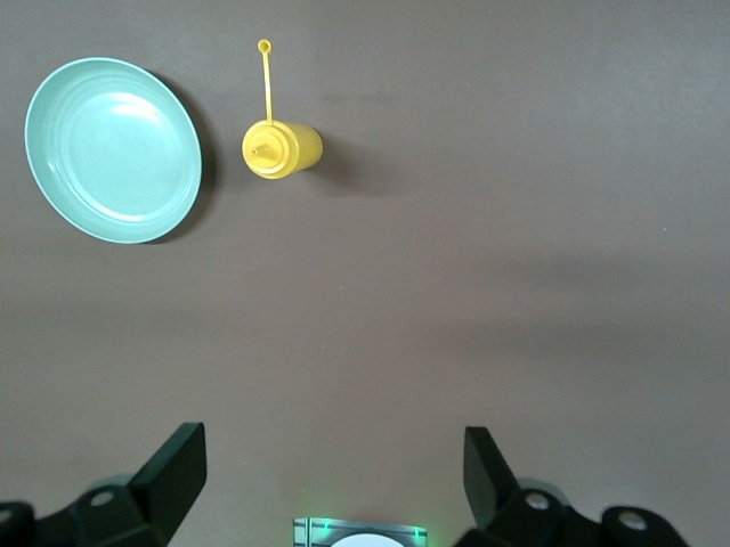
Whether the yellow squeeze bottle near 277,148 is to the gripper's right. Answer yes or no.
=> No.
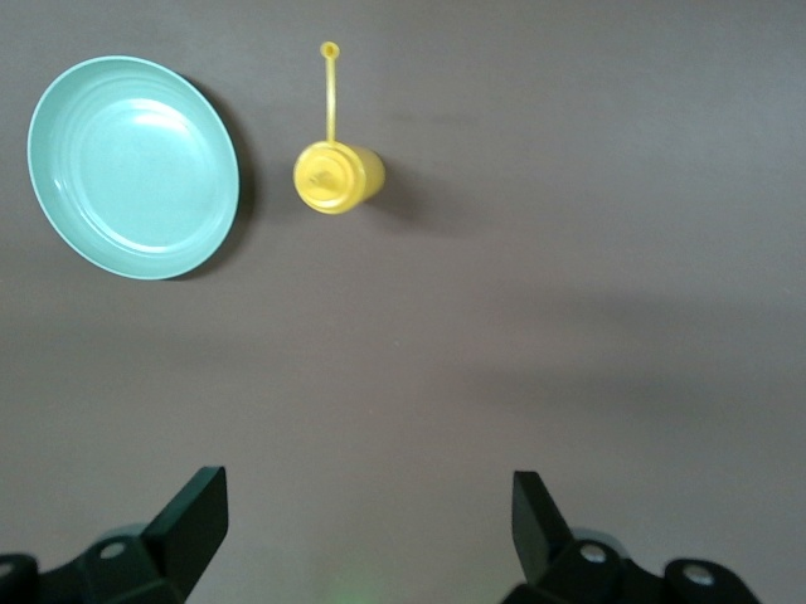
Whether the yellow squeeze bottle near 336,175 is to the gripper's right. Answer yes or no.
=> No.
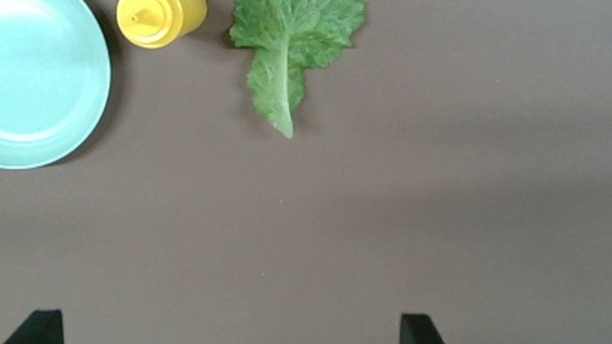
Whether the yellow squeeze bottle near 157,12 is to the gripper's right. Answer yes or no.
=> No.
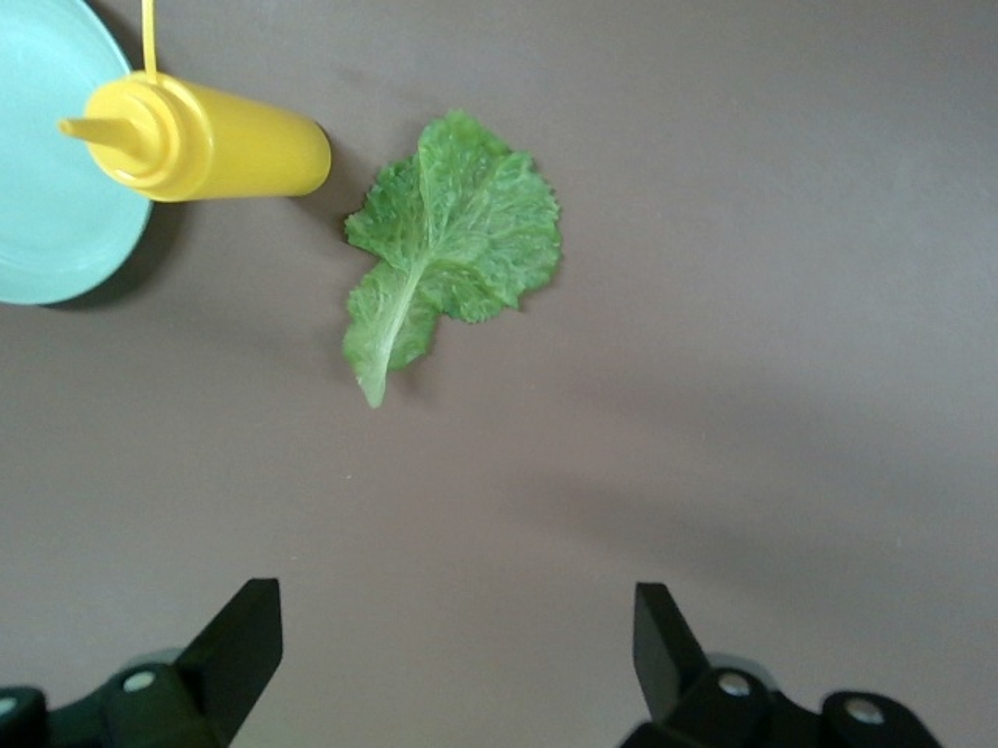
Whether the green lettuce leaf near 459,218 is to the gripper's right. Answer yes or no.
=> No.
